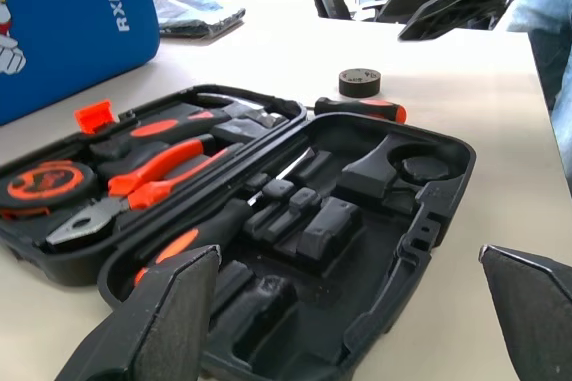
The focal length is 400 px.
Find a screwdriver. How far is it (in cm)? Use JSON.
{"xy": [218, 230], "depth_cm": 22.4}
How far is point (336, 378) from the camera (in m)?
0.153
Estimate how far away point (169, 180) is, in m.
0.255
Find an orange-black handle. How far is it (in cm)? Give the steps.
Pixel: (376, 108)
Edges: (315, 104), (406, 113)
Size in the image = √((406 - 315)² + (113 - 104)²) = 91 px
Real size ≈ 8.4 cm
Distance = focal length · real size / size in the image = 400 · 8.4 / 91 = 36.9 cm
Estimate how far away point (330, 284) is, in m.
0.214
